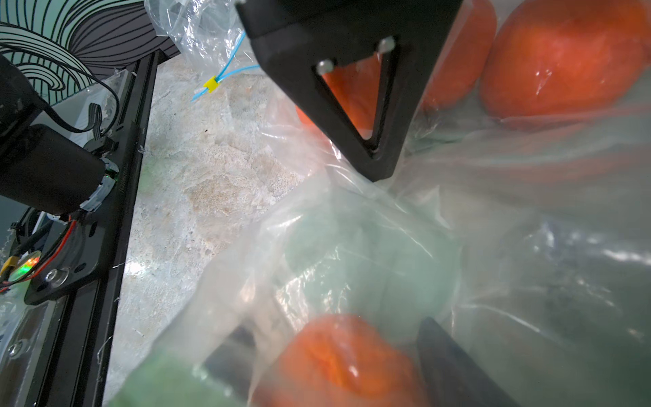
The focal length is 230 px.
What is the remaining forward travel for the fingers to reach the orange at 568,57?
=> About 7.0 cm
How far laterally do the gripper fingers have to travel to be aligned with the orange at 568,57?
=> Right by 11.6 cm
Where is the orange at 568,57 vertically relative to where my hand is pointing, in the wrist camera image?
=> Up by 9.7 cm
